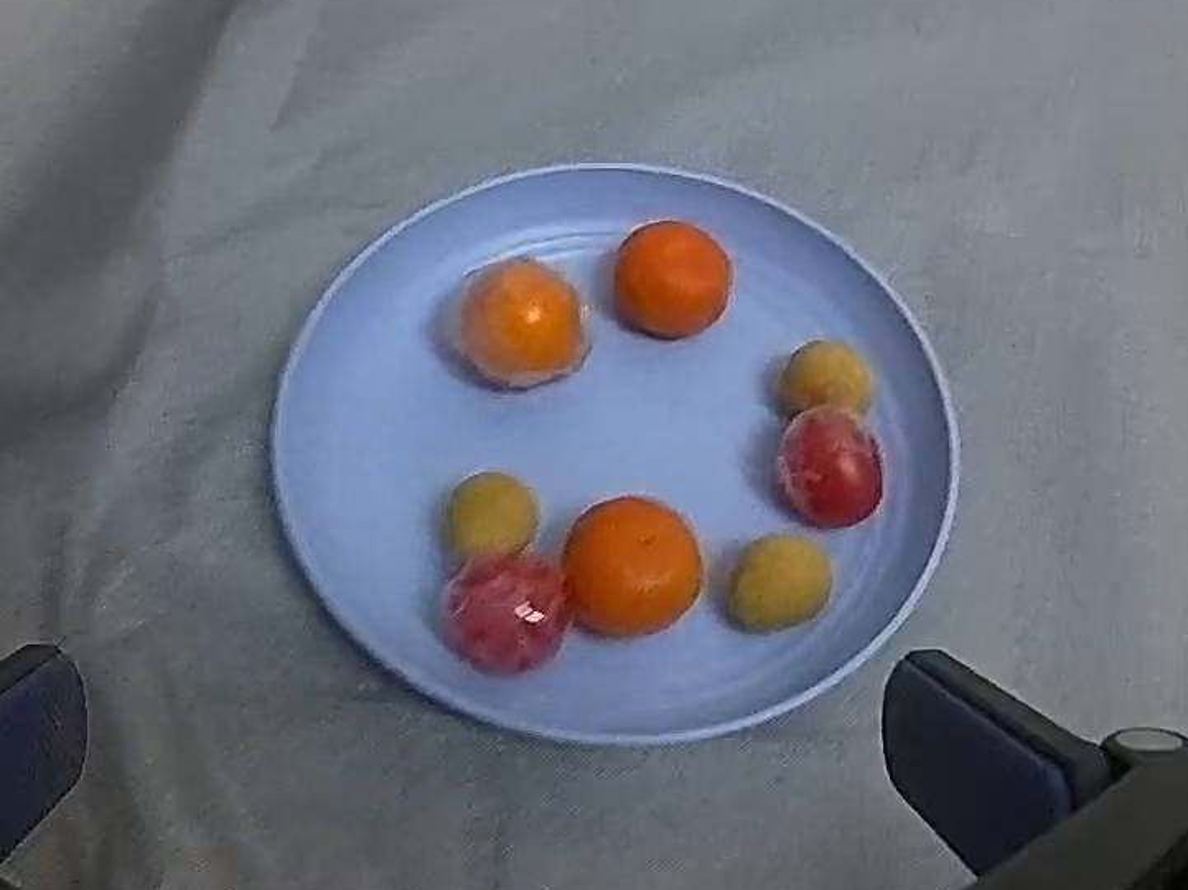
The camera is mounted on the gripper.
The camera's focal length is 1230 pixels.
Prompt: Starting from the centre of the picture, which direction leads toward the blue plate seen at (361, 417), right or left?
Response: left

Prompt: The blue plate seen at (361, 417) would fall on which page of a book spread, left or right, if the image is printed as-is?
Response: left

